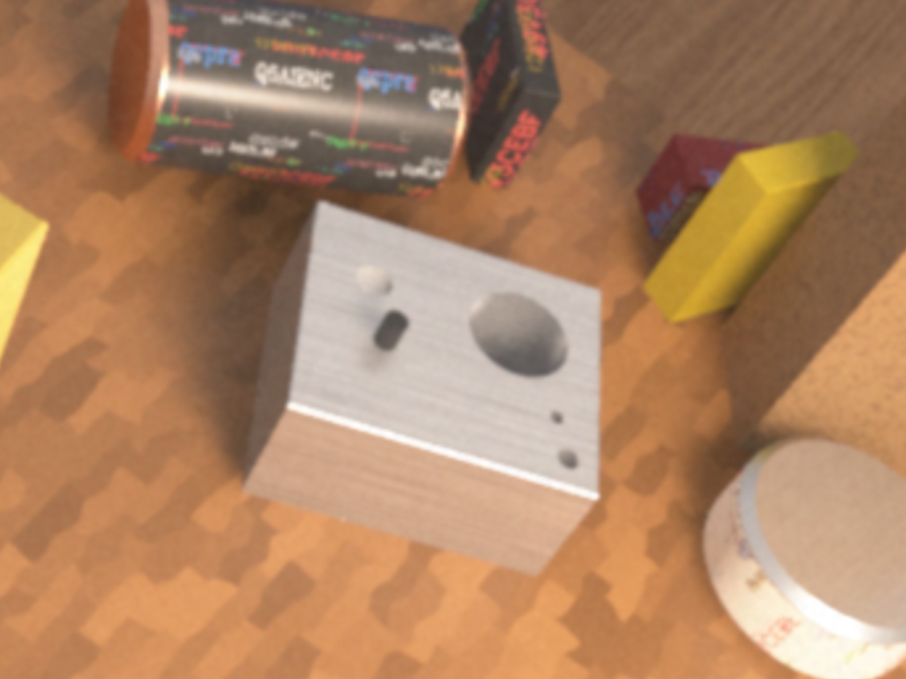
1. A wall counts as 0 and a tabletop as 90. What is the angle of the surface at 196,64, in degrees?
54°.
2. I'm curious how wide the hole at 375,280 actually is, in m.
0.013 m.
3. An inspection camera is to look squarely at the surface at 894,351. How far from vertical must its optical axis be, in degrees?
90°.
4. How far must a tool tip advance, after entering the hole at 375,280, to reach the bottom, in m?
0.004 m.
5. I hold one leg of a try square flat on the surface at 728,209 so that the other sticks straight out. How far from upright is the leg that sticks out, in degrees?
90°.
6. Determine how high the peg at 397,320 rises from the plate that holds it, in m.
0.011 m.
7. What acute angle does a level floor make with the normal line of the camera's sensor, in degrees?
45°.
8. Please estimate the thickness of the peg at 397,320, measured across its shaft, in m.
0.009 m.
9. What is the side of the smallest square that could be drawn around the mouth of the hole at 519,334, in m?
0.037 m.
